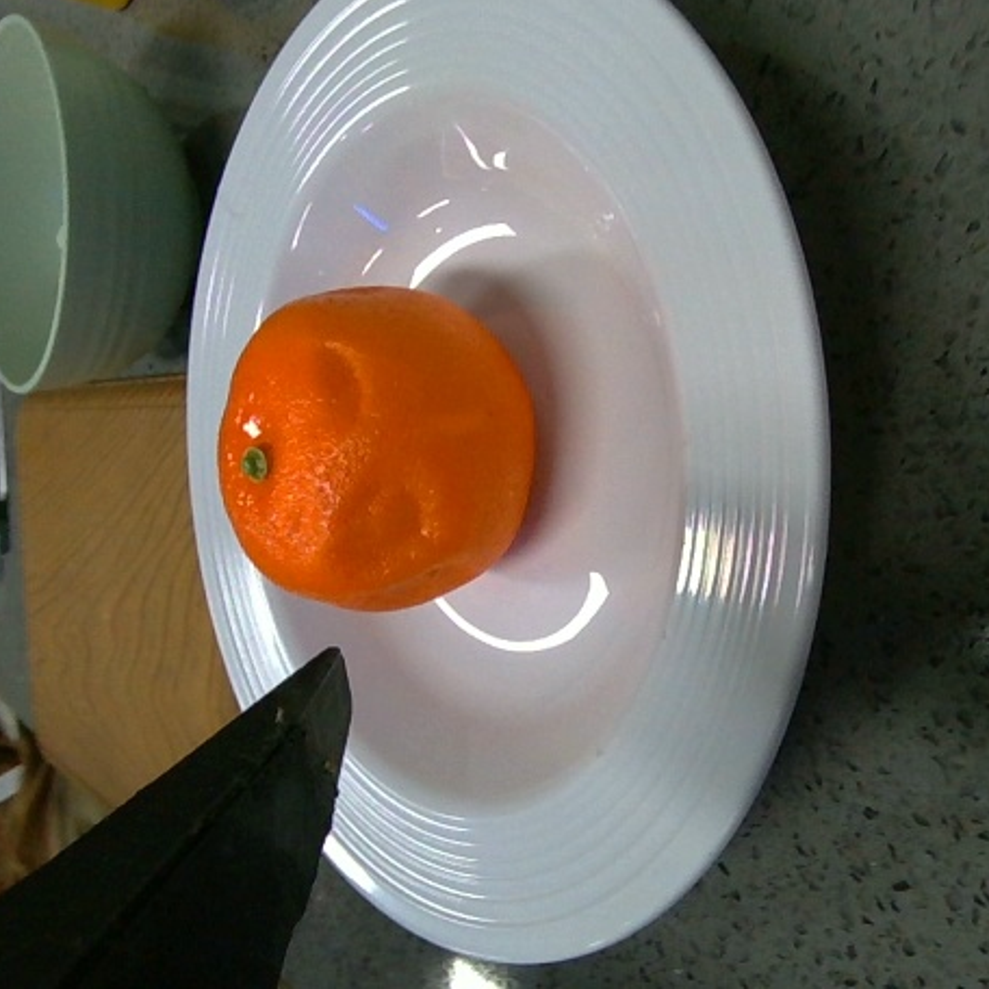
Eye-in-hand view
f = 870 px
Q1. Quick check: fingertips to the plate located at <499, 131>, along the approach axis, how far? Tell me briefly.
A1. 12.3 cm forward.

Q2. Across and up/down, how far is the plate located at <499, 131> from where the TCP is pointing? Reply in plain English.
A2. Needs 3.3 cm left and 4.2 cm up to point at the plate located at <499, 131>.

